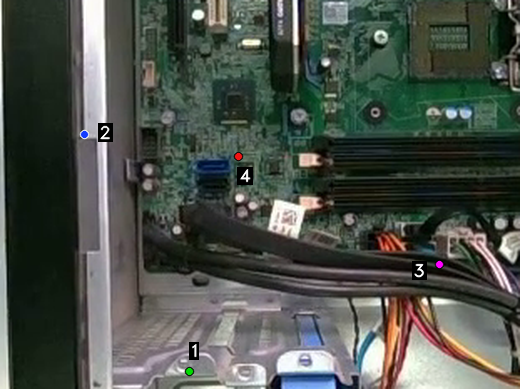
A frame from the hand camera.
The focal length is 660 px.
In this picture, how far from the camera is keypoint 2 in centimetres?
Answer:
18.7
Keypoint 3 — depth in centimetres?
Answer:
27.5
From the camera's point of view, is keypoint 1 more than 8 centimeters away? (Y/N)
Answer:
Y
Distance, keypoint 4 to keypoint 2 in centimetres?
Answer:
15.4
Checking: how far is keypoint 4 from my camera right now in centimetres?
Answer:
33.6
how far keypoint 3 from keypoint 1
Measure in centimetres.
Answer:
12.8
